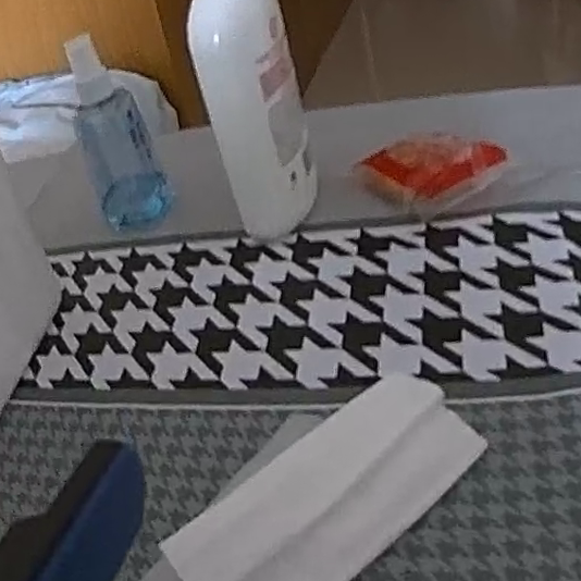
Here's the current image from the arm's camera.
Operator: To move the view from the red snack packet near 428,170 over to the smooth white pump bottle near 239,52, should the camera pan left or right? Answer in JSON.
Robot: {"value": "left"}
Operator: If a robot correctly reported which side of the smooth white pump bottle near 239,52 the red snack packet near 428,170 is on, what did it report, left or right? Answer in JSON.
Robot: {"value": "right"}
